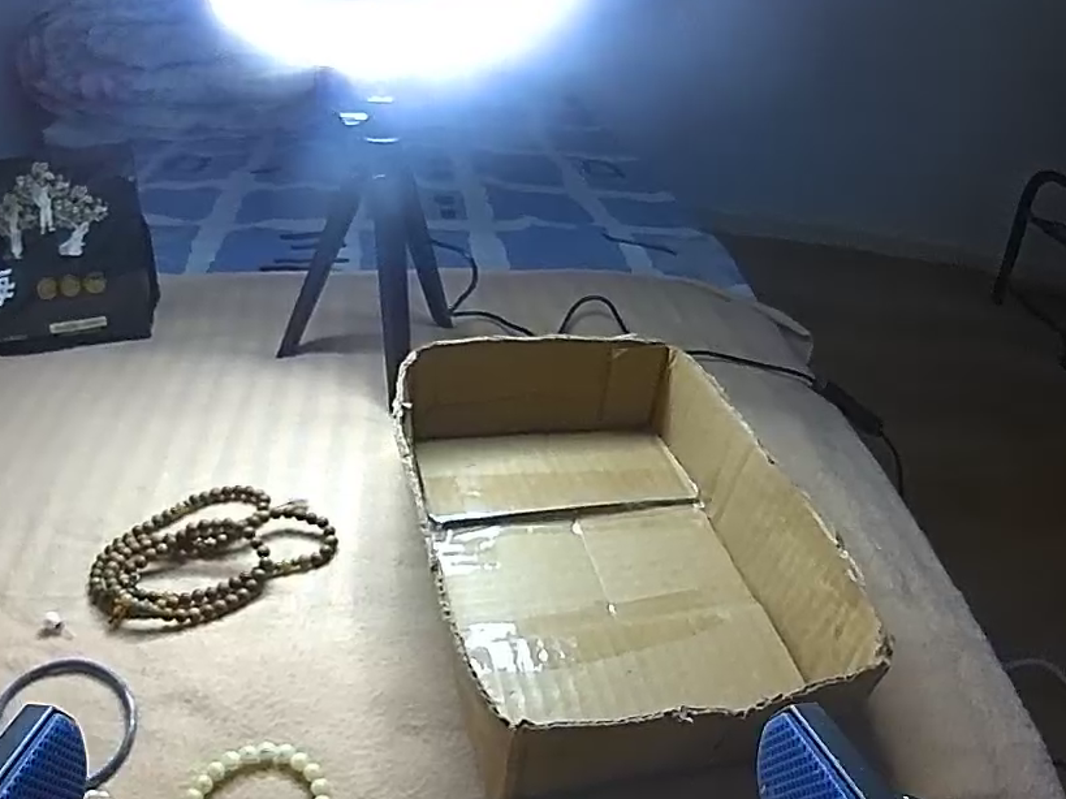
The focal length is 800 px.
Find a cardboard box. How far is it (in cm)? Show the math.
Pixel: (644, 590)
Opposite edges: (438, 588), (805, 499)
Size in pixels = √((805 − 438)² + (588 − 499)²) = 378 px
True size ≈ 17.8 cm
Distance from the camera = focal length × true size / size in pixels = 800 × 17.8 / 378 = 37.7 cm
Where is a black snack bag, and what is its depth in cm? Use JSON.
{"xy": [0, 255], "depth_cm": 52.5}
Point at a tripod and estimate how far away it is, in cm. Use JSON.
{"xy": [384, 185], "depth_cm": 46.7}
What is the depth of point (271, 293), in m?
0.638
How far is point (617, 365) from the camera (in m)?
0.456
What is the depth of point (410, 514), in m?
0.420
